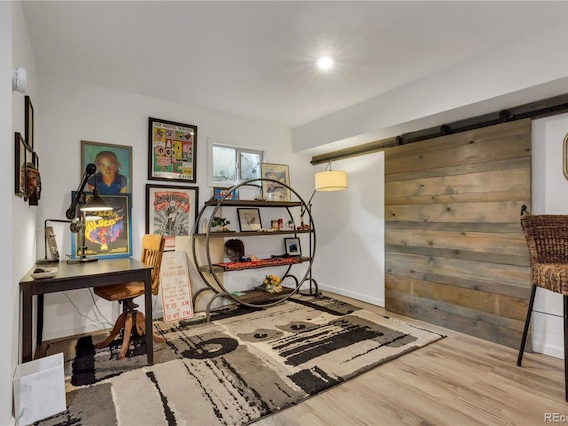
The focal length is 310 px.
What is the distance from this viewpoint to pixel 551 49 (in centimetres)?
216

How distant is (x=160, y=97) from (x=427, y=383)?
369cm

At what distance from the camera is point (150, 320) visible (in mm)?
2352

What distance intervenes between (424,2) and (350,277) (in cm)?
330

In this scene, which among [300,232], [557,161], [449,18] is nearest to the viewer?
[449,18]

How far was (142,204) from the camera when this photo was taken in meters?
3.40

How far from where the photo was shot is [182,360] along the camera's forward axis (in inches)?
95.0

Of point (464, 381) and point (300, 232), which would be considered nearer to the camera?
point (464, 381)

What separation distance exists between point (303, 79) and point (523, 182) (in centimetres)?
217

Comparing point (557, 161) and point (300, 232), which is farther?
point (300, 232)

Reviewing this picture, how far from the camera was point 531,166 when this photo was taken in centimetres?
259

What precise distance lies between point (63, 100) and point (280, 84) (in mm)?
2095

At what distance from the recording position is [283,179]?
4509 millimetres

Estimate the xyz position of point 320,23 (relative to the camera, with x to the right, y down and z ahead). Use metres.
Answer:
(0.25, -1.31, 2.12)

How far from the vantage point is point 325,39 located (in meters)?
2.32

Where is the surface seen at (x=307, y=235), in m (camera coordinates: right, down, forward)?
(0.37, 0.35, 4.78)

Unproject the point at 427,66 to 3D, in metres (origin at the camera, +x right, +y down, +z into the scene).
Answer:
(1.27, -1.30, 2.70)

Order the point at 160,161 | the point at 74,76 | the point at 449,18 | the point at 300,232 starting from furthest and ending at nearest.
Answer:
the point at 300,232 → the point at 160,161 → the point at 74,76 → the point at 449,18

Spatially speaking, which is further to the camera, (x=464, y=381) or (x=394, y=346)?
(x=394, y=346)

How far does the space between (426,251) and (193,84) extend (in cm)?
302

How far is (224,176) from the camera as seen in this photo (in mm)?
4030

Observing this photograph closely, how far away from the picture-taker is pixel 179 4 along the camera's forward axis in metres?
1.95

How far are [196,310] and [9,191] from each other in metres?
2.40
